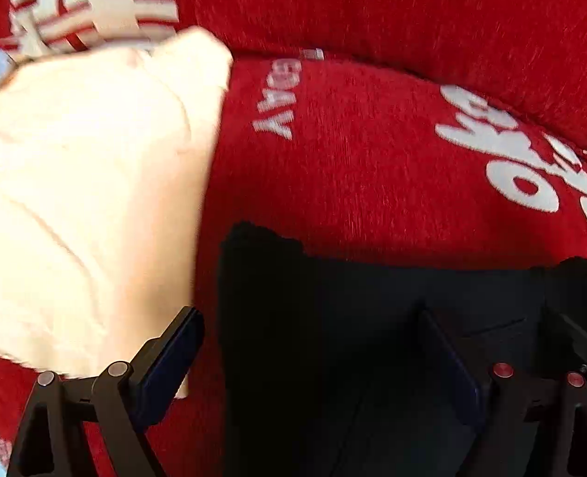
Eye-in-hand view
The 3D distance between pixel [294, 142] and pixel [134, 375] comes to 200 mm.
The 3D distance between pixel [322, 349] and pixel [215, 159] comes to 169 mm.
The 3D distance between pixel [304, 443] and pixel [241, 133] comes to 224 mm.
